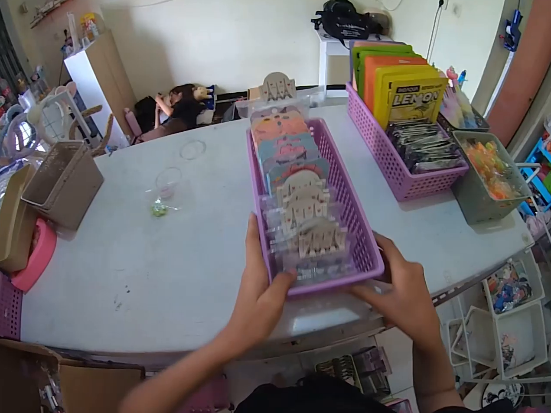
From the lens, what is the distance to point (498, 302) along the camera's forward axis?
2.664 ft

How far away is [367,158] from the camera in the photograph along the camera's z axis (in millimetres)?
422

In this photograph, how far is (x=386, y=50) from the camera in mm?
351

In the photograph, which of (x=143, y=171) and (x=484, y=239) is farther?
(x=143, y=171)

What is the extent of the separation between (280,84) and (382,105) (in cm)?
14.8

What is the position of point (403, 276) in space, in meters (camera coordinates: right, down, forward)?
(0.123, 0.068, 0.230)

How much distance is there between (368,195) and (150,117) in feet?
7.674

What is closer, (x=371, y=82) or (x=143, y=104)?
(x=371, y=82)

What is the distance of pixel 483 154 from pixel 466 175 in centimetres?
5.9

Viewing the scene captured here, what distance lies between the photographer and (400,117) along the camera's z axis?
1.152ft

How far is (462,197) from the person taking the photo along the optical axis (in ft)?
1.120

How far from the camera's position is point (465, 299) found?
114.2 cm

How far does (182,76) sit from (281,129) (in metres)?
2.235

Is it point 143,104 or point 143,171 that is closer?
point 143,171

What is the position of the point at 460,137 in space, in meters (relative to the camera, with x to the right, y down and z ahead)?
(0.295, -0.111, 0.342)

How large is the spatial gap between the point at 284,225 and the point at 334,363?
1048mm

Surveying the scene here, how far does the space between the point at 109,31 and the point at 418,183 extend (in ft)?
8.336

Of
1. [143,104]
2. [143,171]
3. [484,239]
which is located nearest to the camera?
[484,239]

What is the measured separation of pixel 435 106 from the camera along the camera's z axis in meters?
0.347

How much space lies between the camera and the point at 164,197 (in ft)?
1.304

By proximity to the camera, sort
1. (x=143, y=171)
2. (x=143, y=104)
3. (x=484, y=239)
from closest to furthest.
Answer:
(x=484, y=239) → (x=143, y=171) → (x=143, y=104)

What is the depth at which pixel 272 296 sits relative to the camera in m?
0.224

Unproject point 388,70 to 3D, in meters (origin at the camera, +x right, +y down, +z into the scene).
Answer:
(0.154, -0.188, 0.309)
